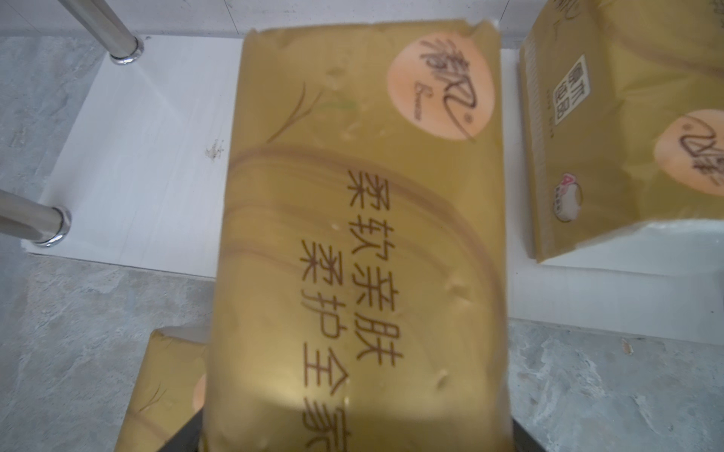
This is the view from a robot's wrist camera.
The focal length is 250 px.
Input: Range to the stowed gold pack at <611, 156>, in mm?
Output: 107 millimetres
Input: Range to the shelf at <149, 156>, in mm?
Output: 207 millimetres
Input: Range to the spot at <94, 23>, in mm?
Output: 212 millimetres
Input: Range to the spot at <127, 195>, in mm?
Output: 199 millimetres
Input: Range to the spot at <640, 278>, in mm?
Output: 153 millimetres
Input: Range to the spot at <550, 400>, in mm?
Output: 198 millimetres
